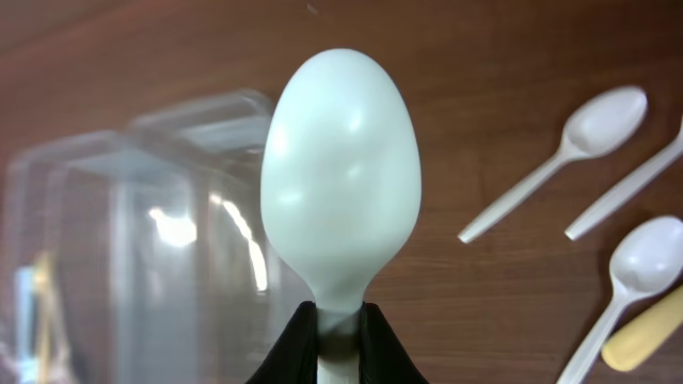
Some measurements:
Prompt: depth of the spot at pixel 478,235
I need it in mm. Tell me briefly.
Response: The spot at pixel 478,235 sits about 286 millimeters away.

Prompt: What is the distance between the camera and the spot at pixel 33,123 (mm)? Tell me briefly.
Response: Maybe 461 millimeters.

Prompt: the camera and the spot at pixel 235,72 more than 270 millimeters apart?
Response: Yes

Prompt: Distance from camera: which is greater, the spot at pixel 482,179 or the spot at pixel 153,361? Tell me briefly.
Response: I'd go with the spot at pixel 153,361.

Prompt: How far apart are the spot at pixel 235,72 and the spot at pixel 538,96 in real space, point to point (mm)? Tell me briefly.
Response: The distance is about 300 millimeters.

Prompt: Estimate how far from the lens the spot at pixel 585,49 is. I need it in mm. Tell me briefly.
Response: Approximately 284 millimeters.

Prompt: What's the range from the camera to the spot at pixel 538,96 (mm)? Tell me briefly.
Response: It's about 289 millimeters away.

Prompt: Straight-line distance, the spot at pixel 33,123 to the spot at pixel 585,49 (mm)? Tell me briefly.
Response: Roughly 640 millimeters.

